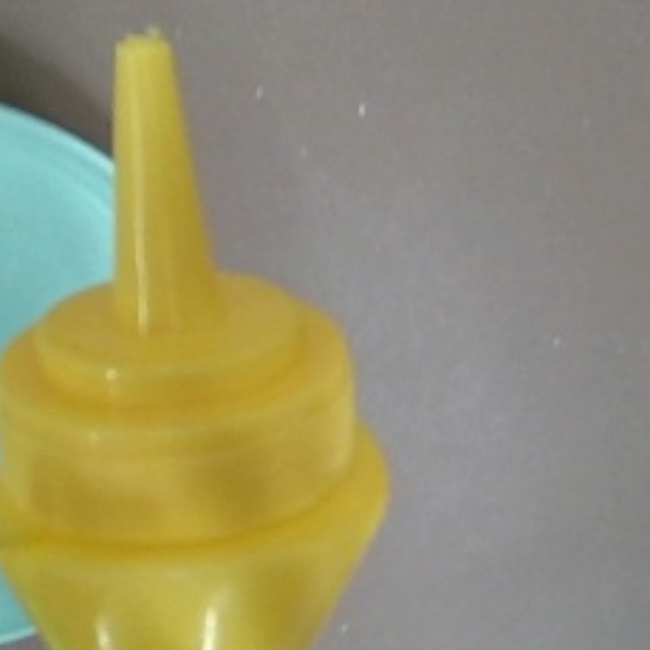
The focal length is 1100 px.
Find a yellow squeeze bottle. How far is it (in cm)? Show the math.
Pixel: (187, 459)
Edge pixels: (21, 596), (382, 465)
Size in the image = √((382 - 21)² + (596 - 465)²) = 384 px
True size ≈ 4.2 cm
Depth = focal length × true size / size in the image = 1100 × 4.2 / 384 = 12.0 cm
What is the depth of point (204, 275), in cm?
12.4
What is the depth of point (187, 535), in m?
0.112
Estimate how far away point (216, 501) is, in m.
0.112
